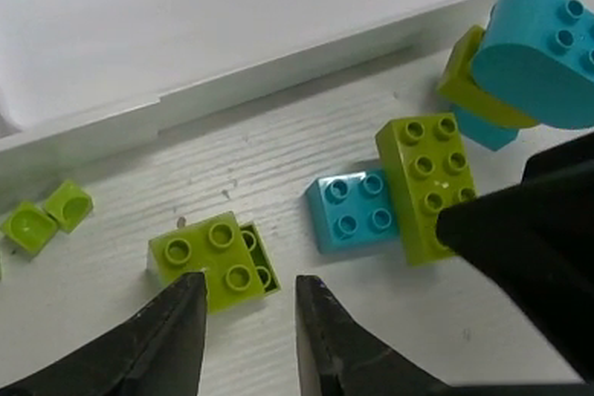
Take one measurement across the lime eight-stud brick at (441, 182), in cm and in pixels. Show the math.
Actual size: about 3.5 cm
Edge pixels: (391, 196), (471, 175)
Size in pixels = sqrt((471 - 391)^2 + (196 - 175)^2) = 83 px
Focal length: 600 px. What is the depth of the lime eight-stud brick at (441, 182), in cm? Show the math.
Depth = focal length * actual size / size in pixels = 600 * 3.5 / 83 = 25.3 cm
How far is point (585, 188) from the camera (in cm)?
15.0
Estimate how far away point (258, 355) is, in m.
0.260
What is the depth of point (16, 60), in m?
0.263
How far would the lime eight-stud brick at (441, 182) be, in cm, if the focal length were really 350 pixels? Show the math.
Depth = focal length * actual size / size in pixels = 350 * 3.5 / 83 = 14.8 cm
